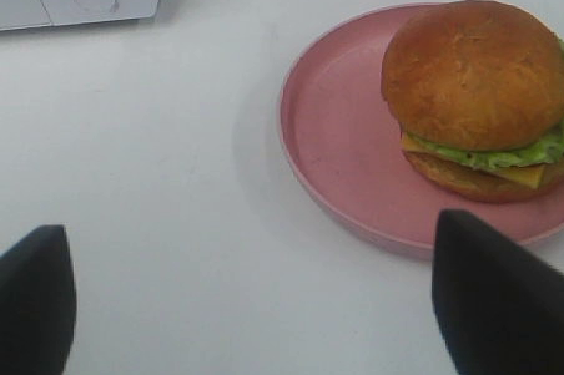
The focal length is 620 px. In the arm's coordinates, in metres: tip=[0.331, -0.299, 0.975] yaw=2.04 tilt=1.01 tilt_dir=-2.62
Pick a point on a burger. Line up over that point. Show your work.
Burger: pixel (483, 90)
Going straight down, the gripper lands: below the image
Error right in the image ≈ 0.122 m
Error up in the image ≈ 0.156 m
Image right, in the arm's axes = (cos(yaw), sin(yaw)) = (cos(2.04), sin(2.04)) = (-0.452, 0.892)
Image up, in the arm's axes = (-sin(yaw), cos(yaw)) = (-0.892, -0.452)
Move = error right × image right + error up × image up = 0.122 × (-0.452, 0.892) + 0.156 × (-0.892, -0.452) = (-0.194, 0.038) m
Goal = tip + move = (0.331, -0.299) + (-0.194, 0.038) = (0.137, -0.261) m
Distance to move = √((-0.194)² + 0.038²) = 0.198 m
Lined up already (within 0.02 m)? 0.198 ≥ 0.02, so no
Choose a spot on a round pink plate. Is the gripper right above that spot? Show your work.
Round pink plate: pixel (340, 148)
Going straight down, the gripper lands: below the image
Error right in the image ≈ 0.056 m
Error up in the image ≈ 0.183 m
Image right, in the arm's axes = (cos(yaw), sin(yaw)) = (cos(2.04), sin(2.04)) = (-0.452, 0.892)
Image up, in the arm's axes = (-sin(yaw), cos(yaw)) = (-0.892, -0.452)
Move = error right × image right + error up × image up = 0.056 × (-0.452, 0.892) + 0.183 × (-0.892, -0.452) = (-0.189, -0.033) m
Goal = tip + move = (0.331, -0.299) + (-0.189, -0.033) = (0.142, -0.332) m
Distance to move = √((-0.189)² + (-0.033)²) = 0.192 m
Lined up (within 0.02 m)? 0.192 ≥ 0.02, so no
